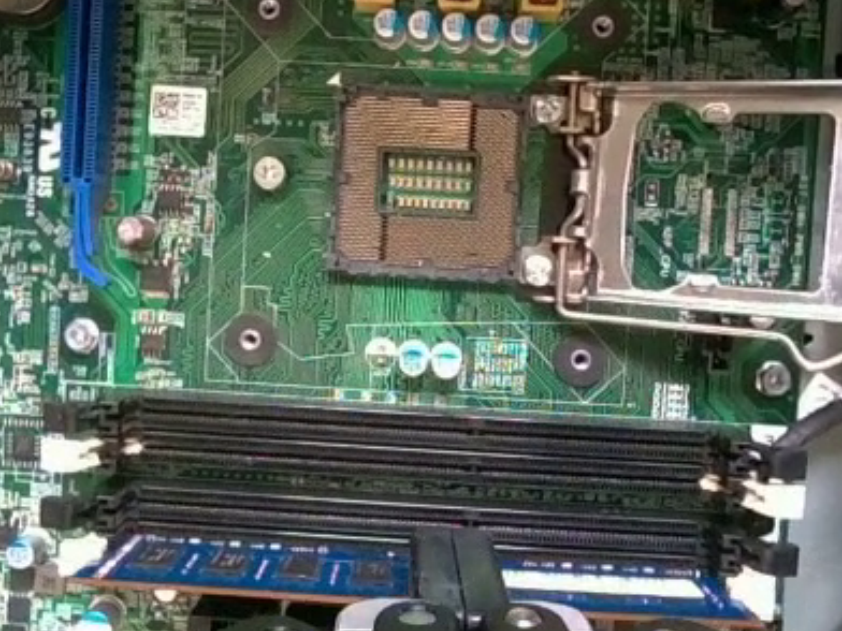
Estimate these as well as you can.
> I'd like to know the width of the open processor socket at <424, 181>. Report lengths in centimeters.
About 4.1 centimetres
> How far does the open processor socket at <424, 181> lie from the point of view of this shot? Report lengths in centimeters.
About 19.2 centimetres
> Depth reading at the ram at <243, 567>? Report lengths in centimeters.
About 18.0 centimetres
